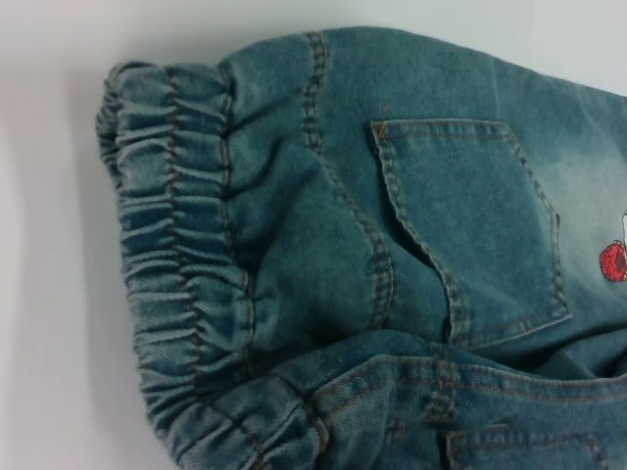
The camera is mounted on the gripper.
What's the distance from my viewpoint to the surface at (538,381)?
~25.7 cm.

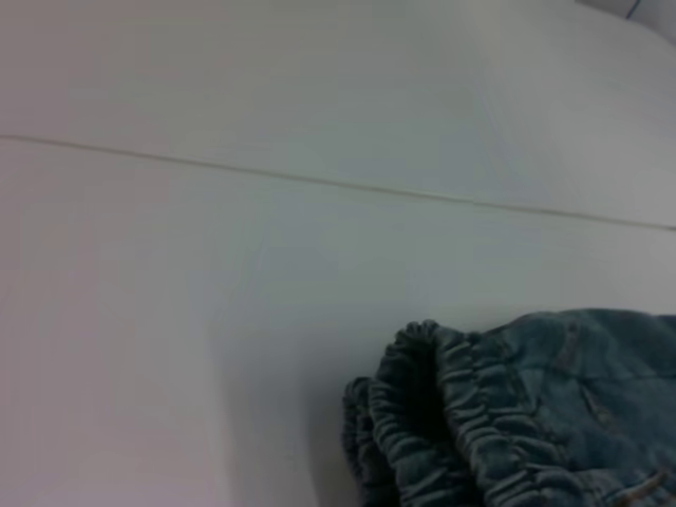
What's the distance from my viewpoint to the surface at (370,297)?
~32.3 cm.

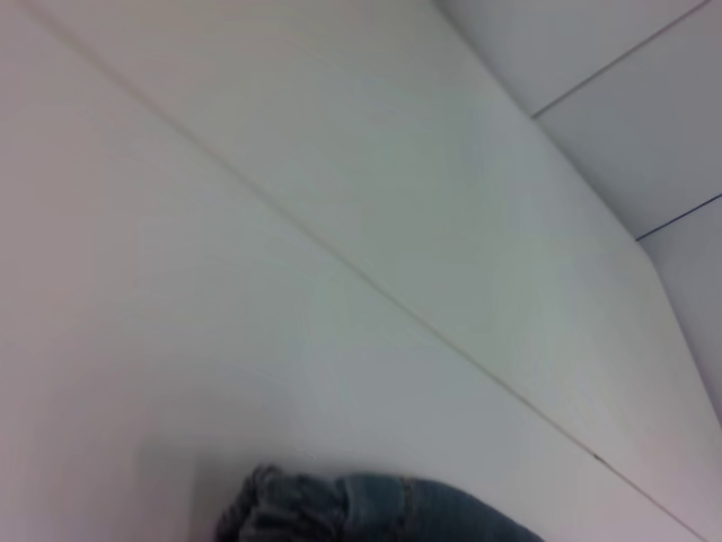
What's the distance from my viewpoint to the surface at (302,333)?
~32.9 cm.

